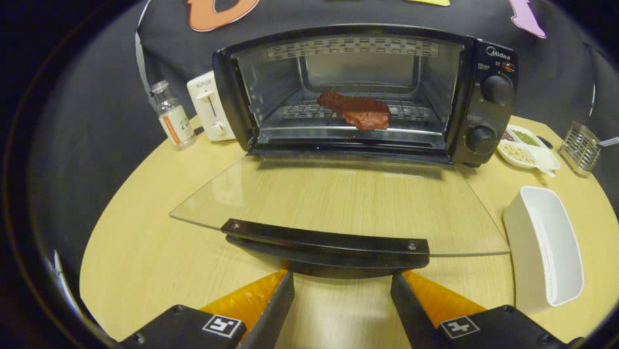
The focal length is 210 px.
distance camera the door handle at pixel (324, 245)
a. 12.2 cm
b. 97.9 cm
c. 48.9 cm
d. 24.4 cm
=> a
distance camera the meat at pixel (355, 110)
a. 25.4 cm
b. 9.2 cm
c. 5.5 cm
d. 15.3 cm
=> a
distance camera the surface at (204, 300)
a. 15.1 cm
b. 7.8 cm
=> a
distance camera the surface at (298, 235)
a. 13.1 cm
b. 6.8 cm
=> a
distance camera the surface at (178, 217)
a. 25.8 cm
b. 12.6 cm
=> a
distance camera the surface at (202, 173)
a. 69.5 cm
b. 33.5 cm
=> b
